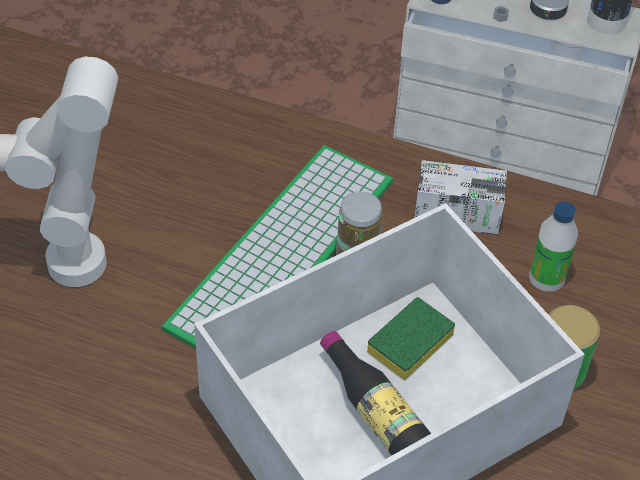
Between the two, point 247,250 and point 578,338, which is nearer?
point 578,338

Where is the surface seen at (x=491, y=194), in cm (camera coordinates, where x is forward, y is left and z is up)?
(194.5, -25.8, 6.8)

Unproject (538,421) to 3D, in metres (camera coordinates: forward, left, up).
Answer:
(1.719, -0.290, -0.241)

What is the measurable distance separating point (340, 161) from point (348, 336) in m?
0.33

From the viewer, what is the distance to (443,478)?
1.67m

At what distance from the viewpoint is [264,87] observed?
11.566ft

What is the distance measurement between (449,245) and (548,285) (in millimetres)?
186

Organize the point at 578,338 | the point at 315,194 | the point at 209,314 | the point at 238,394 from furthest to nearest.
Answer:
the point at 315,194 → the point at 209,314 → the point at 578,338 → the point at 238,394

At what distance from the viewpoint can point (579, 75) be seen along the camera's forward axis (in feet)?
9.47

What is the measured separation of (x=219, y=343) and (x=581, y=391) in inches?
20.29

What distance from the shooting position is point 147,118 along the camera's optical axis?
213.5 cm

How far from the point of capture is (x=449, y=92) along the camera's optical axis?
10.176 feet

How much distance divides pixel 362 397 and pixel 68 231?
0.47 meters

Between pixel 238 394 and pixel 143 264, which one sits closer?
pixel 238 394

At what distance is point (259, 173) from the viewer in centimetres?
206.3

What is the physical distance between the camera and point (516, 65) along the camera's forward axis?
2918 mm

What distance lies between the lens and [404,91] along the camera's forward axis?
3.14 m
